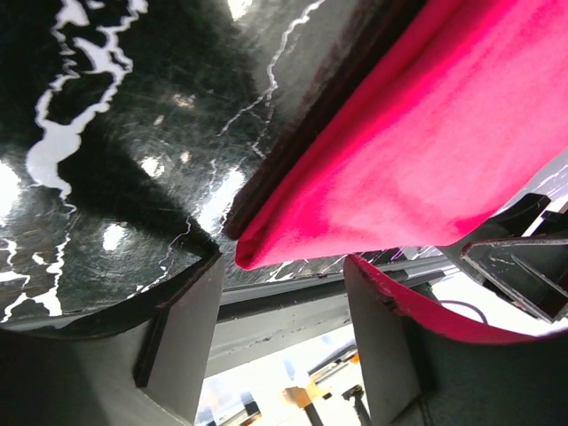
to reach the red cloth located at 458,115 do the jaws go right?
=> Yes.
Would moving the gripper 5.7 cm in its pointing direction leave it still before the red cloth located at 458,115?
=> No.
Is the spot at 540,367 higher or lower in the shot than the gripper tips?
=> Lower.
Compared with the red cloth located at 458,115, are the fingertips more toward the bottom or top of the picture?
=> Bottom.
